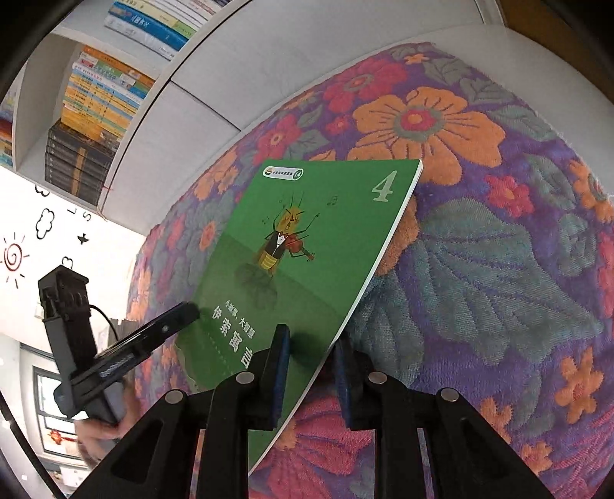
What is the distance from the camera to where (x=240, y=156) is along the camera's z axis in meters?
0.280

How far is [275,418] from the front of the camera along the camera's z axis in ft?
0.220

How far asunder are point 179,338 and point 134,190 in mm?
438

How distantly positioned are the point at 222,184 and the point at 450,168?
0.880 ft

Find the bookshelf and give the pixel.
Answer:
[96, 96]

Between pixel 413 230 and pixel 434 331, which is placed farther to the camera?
pixel 413 230

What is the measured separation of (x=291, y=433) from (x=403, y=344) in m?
0.085

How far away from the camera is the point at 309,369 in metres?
0.114

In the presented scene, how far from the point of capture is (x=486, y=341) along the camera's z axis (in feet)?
0.257

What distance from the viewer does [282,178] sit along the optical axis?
0.612ft

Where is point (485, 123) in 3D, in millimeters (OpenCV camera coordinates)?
(115, -97, 100)

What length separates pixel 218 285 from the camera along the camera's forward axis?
0.200 m

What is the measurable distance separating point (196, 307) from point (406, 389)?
0.200m

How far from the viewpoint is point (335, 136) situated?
179mm

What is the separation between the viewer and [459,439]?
0.146ft

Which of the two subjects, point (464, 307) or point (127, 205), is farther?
point (127, 205)

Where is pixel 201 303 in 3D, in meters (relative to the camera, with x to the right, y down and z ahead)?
(-0.105, 0.030, 0.212)

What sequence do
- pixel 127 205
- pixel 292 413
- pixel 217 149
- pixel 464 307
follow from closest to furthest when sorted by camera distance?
pixel 464 307 → pixel 292 413 → pixel 217 149 → pixel 127 205
